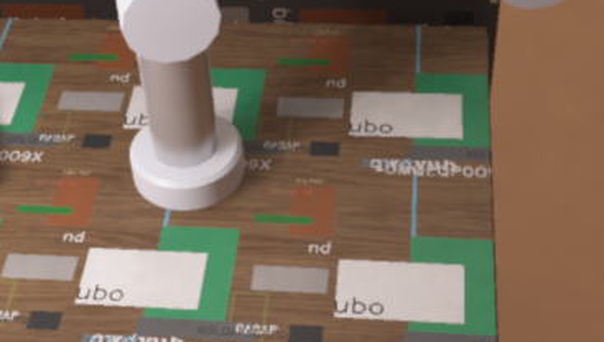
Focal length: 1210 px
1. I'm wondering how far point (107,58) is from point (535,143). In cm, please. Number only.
133.5
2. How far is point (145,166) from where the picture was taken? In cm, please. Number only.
104.3
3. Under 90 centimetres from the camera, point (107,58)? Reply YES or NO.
NO
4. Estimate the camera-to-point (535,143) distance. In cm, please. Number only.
237.3
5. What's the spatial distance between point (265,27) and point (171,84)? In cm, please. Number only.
27.9
